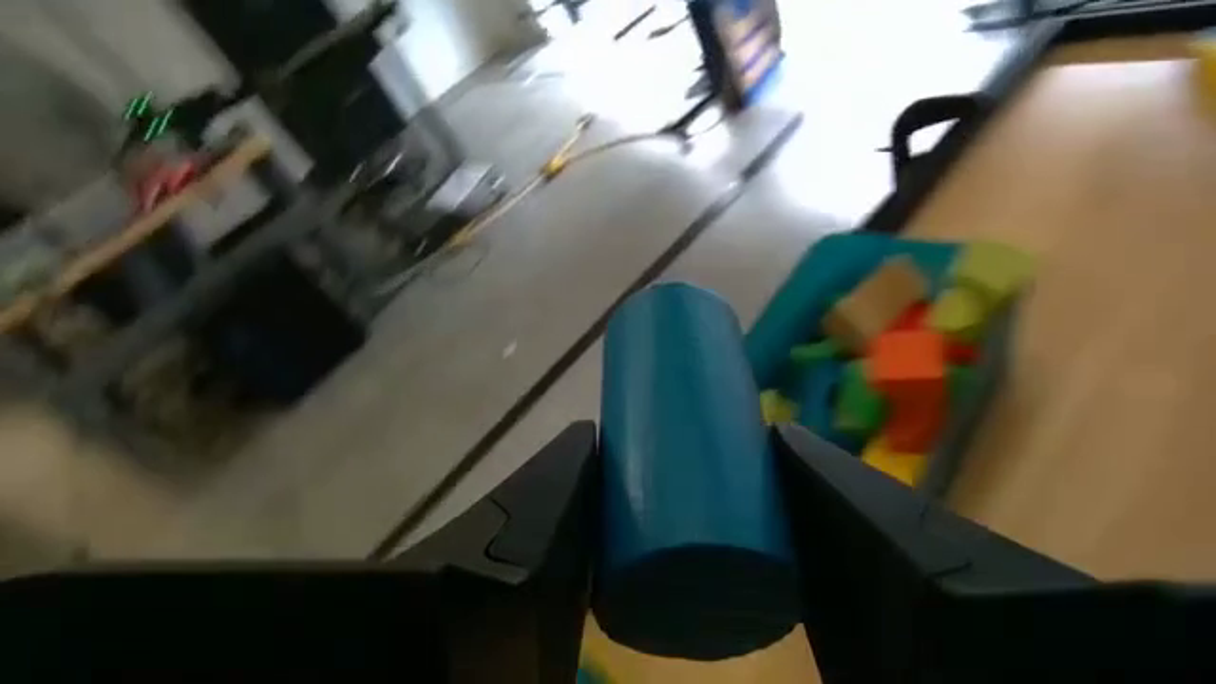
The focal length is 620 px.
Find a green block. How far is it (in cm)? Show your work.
Pixel: (859, 415)
Edges: (858, 433), (866, 377)
Size in pixels = √((866 − 858)² + (433 − 377)²) = 57 px
Physical size ≈ 3.1 cm
Distance from the camera = focal length × physical size ÷ size in pixels = 620 × 3.1 ÷ 57 = 33.7 cm
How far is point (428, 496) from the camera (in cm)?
183.7
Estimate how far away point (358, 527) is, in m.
1.865
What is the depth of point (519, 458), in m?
1.784
